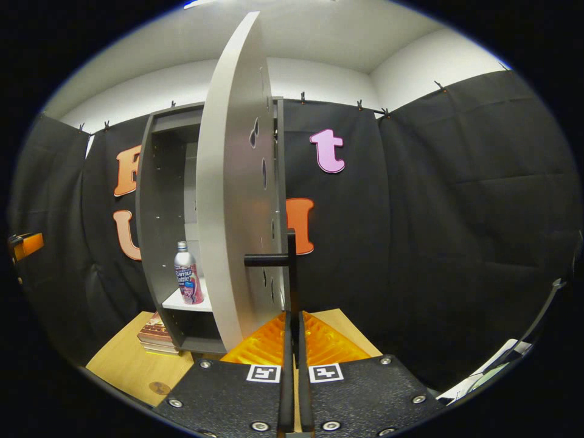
How far back from the lens is pixel [426, 165]? Measure in inches. Answer: approx. 28.0 in
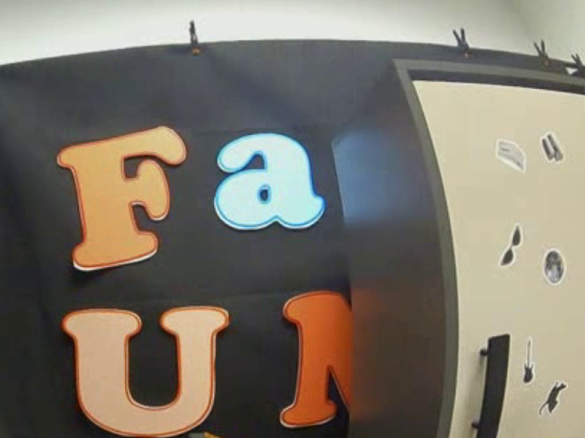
How far back from the lens is pixel [9, 240]? Measure in inches. Answer: approx. 33.2 in
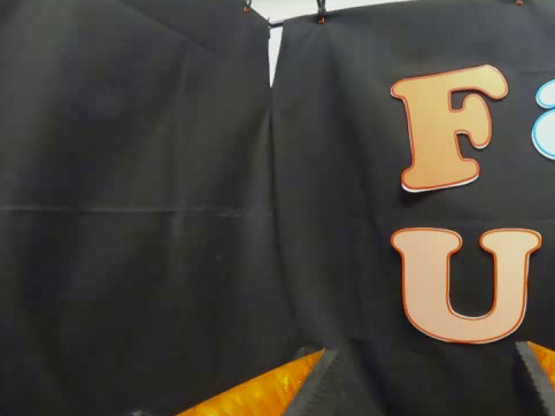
How far back from the lens is pixel [162, 187]? Measure in inches. Answer: approx. 24.9 in
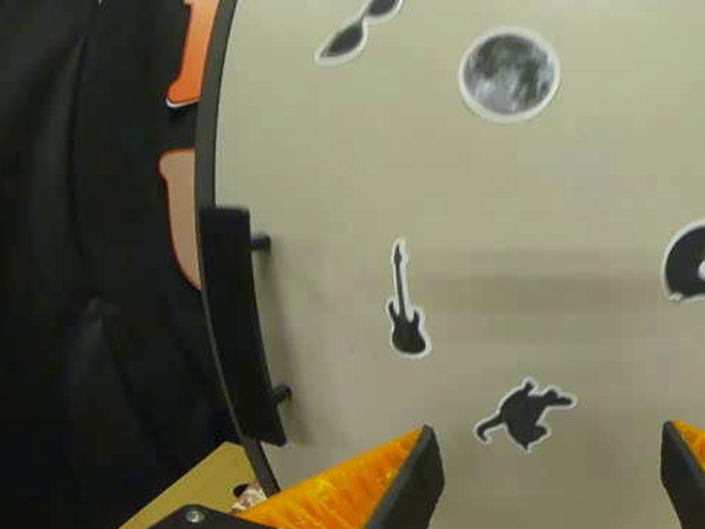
How far back from the lens is the cabinet door located at [555, 210]? Measure in inches. Answer: approx. 8.0 in
